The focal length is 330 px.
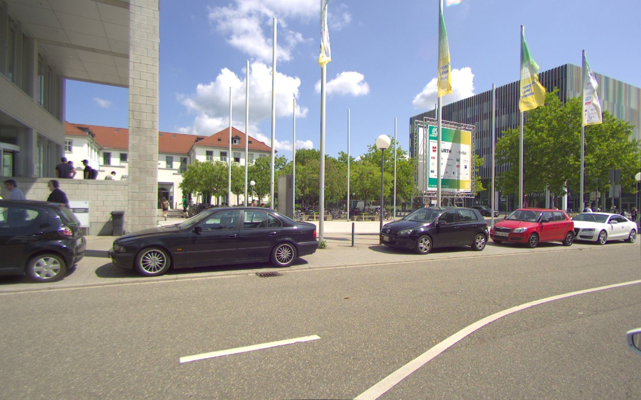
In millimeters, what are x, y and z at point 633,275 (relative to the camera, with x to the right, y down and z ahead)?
(6900, 1562, 7307)

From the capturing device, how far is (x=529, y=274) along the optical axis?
7298mm

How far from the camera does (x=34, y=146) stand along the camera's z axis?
16.5m

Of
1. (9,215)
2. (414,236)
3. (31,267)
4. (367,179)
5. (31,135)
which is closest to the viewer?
(31,267)

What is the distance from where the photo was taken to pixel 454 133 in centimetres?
1643

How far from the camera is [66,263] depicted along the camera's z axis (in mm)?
6223

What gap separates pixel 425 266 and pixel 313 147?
72466 mm

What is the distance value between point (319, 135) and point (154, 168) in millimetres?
5141

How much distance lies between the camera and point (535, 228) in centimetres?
1301

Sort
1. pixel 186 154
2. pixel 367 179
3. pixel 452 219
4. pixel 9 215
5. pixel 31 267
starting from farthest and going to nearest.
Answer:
pixel 186 154 → pixel 367 179 → pixel 452 219 → pixel 9 215 → pixel 31 267

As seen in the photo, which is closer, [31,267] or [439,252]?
[31,267]

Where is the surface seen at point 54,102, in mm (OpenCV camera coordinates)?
(-16814, -5993, 20578)

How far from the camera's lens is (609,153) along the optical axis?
27.9 m

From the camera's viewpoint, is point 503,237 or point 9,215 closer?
point 9,215

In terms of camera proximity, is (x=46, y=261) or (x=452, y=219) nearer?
(x=46, y=261)

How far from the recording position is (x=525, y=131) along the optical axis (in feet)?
100

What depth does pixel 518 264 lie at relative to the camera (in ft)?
27.8

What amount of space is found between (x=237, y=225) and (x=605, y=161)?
108ft

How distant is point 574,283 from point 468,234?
5.11m

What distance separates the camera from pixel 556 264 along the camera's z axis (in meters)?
8.72

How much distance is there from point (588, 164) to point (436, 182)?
71.7 feet

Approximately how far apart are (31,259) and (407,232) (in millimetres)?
9137

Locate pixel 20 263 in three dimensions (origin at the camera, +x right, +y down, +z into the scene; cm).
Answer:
(-543, 105, 591)
